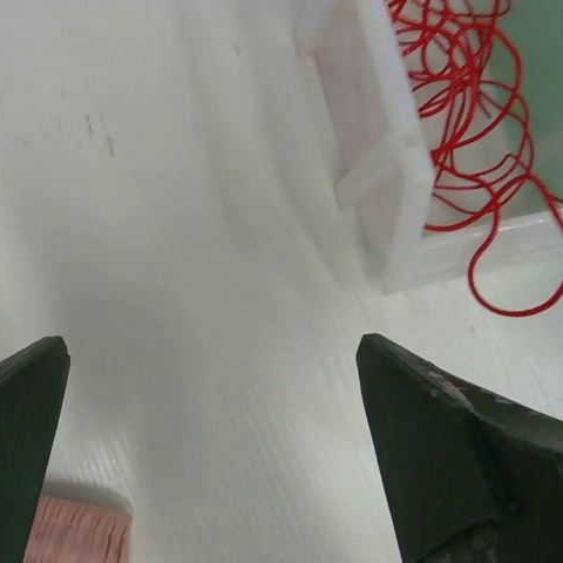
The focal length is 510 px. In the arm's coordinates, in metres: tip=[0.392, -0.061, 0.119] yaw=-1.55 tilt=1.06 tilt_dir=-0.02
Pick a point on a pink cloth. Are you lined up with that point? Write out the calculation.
Pink cloth: pixel (77, 530)
Spot straight below the gripper: (199, 358)
Offset right in the image ≈ -0.055 m
Offset up in the image ≈ -0.074 m
Image right, in the arm's axes = (cos(yaw), sin(yaw)) = (cos(-1.55), sin(-1.55)) = (0.021, -1.000)
Image up, in the arm's axes = (-sin(yaw), cos(yaw)) = (1.000, 0.021)
Move = offset right * image right + offset up * image up = -0.055 * (0.021, -1.000) + (-0.074) * (1.000, 0.021) = (-0.075, 0.053) m
New position = tip + move = (0.392, -0.061) + (-0.075, 0.053) = (0.317, -0.008) m
Distance to move = sqrt((-0.075)^2 + 0.053^2) = 0.092 m
Lined up (within 0.02 m)? 0.092 >= 0.02, so no
